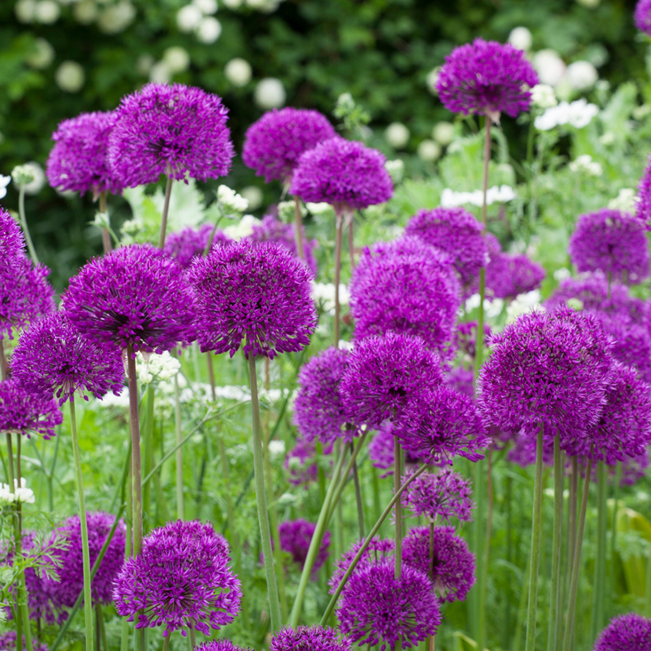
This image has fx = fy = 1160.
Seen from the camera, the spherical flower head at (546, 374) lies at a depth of 77.8 cm.
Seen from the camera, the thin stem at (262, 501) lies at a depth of 81.6 cm.
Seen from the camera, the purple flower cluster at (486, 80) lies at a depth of 109.5 cm.
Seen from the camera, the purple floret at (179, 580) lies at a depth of 77.1 cm.
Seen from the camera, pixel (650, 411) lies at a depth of 86.6 cm.
